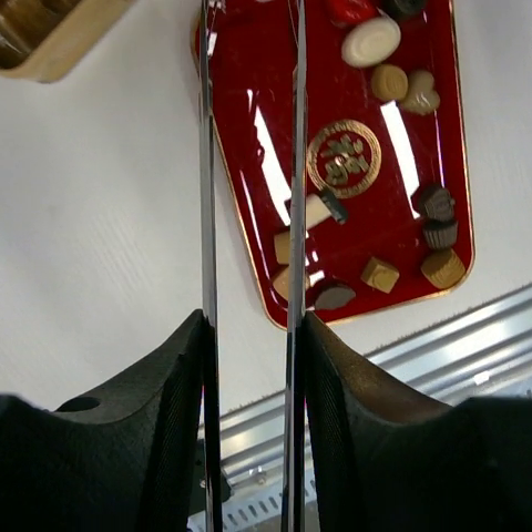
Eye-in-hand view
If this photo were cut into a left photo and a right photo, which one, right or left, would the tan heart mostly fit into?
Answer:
right
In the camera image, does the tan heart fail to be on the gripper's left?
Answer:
yes
